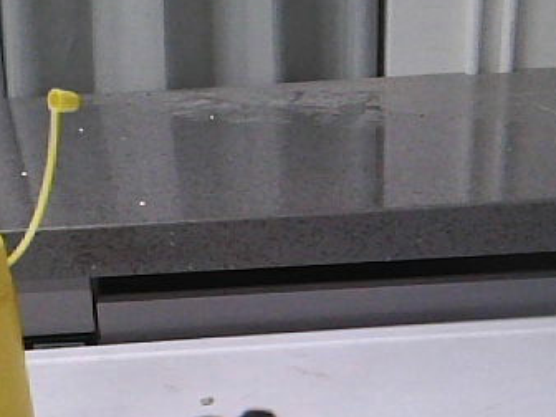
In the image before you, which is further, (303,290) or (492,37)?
(492,37)

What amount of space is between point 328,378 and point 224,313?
10.6 cm

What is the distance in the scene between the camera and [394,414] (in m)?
0.50

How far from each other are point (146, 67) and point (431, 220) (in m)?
0.70

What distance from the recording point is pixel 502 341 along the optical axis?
0.59 m

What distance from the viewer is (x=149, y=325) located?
0.61m

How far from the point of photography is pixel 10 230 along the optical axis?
0.57 metres

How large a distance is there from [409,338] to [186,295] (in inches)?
6.58

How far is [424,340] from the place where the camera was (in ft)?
1.94

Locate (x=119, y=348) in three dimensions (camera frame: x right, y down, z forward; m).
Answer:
(-0.117, 0.104, 0.595)

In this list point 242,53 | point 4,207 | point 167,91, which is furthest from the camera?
point 242,53

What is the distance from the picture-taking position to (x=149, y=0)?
1150mm

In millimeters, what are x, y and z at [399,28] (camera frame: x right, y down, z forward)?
(169, -250, 1171)

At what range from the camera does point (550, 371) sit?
1.786 feet

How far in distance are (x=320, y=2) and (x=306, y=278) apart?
2.188ft

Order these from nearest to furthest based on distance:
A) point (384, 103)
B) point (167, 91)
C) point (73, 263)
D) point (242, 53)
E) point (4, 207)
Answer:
point (73, 263)
point (4, 207)
point (384, 103)
point (167, 91)
point (242, 53)

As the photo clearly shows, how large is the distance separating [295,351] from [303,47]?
70.4cm

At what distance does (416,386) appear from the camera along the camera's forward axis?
0.53m

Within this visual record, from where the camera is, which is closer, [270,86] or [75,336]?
[75,336]

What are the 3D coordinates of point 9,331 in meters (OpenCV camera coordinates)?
(-0.113, 0.052, 0.335)

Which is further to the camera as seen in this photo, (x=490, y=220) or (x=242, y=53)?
(x=242, y=53)

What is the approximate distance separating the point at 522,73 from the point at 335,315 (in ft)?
2.11

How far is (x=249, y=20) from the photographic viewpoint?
1.19 m
